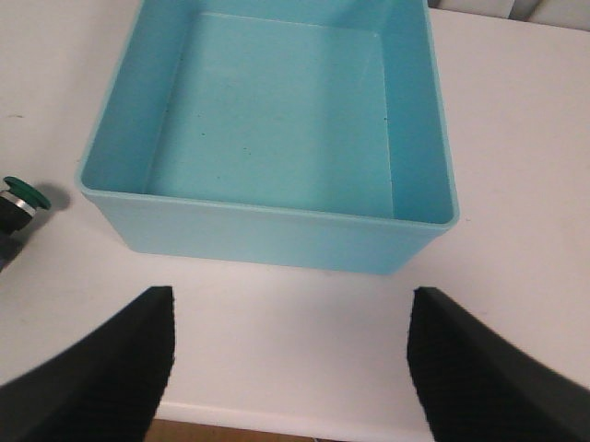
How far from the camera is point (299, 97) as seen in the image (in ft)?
1.478

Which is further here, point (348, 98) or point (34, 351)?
point (348, 98)

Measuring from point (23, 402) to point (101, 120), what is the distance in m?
0.260

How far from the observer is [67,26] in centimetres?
47.0

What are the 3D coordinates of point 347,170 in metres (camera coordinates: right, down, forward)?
(0.044, -0.037, 0.412)

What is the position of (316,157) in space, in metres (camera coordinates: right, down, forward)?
(0.017, -0.050, 0.415)

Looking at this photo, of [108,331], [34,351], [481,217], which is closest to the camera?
[108,331]

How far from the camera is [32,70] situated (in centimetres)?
43.8

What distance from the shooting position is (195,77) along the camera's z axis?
0.448 m

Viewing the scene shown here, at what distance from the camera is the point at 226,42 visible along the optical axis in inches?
18.77

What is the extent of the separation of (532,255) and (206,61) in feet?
1.184

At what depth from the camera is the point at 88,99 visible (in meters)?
0.428

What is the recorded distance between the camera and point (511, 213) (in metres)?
0.420

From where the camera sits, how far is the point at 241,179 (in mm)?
394

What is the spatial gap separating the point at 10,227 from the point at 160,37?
0.652 ft

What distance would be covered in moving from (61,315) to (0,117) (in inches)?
7.99

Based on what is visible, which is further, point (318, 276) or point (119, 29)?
point (119, 29)

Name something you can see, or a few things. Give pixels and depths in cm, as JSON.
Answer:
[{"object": "box", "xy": [266, 234], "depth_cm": 30.3}]
